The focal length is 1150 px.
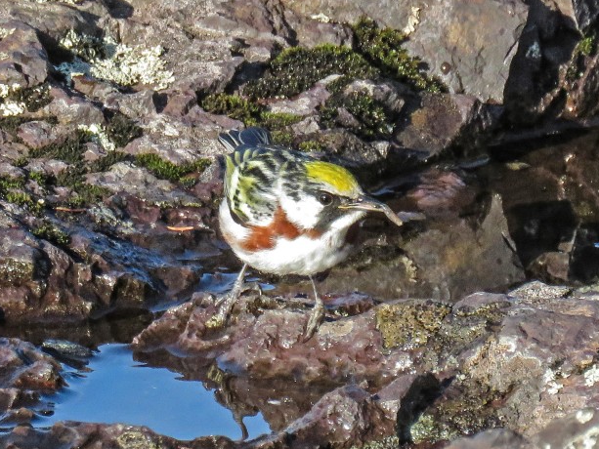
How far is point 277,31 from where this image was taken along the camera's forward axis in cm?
1143

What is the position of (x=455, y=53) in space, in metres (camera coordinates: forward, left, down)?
(11.46, -1.55, -1.70)

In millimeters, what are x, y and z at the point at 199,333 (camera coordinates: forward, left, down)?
(7443, 650, 710)

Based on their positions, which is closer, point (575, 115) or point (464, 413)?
point (464, 413)

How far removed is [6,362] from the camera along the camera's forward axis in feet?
22.8

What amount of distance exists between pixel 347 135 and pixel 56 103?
2638 millimetres

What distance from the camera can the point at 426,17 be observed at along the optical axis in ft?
37.9

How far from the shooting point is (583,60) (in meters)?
12.0

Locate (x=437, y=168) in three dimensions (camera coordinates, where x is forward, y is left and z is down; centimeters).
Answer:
(1104, -132, -54)

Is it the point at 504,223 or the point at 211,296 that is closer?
the point at 211,296

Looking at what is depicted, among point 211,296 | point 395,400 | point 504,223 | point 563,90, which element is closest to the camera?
point 395,400

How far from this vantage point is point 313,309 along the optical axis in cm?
711

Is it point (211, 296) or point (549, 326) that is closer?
point (549, 326)

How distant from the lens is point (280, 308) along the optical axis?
7352 mm

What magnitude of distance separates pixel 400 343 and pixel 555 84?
6008 mm

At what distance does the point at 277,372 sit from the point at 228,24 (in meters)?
5.13

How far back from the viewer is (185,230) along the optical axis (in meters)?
9.39

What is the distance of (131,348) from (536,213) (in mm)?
4280

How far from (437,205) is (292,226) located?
3220 millimetres

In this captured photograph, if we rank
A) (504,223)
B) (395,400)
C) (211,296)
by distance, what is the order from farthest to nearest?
(504,223) → (211,296) → (395,400)

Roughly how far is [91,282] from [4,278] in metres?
0.62

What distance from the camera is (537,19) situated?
11.7 m

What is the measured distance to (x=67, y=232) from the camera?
28.1 feet
